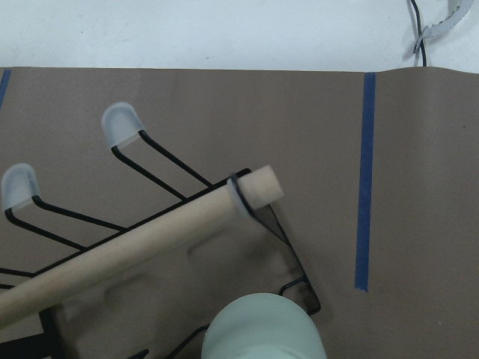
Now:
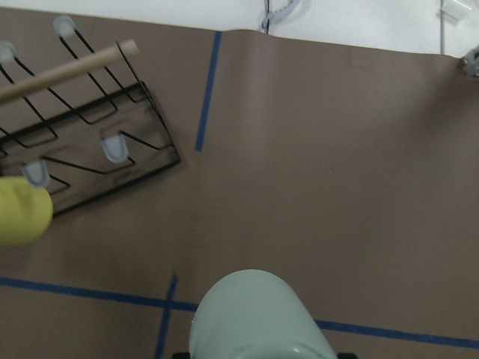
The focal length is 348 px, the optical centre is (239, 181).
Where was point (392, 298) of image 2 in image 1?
out of view
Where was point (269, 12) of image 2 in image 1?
[423, 28]
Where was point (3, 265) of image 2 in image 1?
out of view
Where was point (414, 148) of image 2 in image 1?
out of view
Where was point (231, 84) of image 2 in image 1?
[379, 151]
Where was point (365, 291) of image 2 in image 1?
out of view
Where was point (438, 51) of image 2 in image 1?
out of view
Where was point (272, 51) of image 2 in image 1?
[444, 92]
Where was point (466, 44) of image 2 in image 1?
out of view
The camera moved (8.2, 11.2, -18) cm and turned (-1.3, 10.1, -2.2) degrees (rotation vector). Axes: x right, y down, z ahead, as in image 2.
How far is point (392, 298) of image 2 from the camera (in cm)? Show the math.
Match in image 1: out of view, so can't triangulate
Depth by eye ≈ 44.3 cm
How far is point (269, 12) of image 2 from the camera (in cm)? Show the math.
Match in image 1: (423, 28)
Lens distortion: small
With the camera's turn undone = (423, 28) rotated by (1.3, -10.1, 2.2) degrees = (357, 36)
Disparity in x = 357 - 269 = 88 px
Pixels from centre = 357 - 239 = 118 px
Depth = (focal length * move right - pixels from centre * move ahead) / disparity = (348 * 8.2 - 118 * (-18)) / 88 = (2853.6 - (-2124)) / 88 = 4977.6 / 88 = 56.6 cm
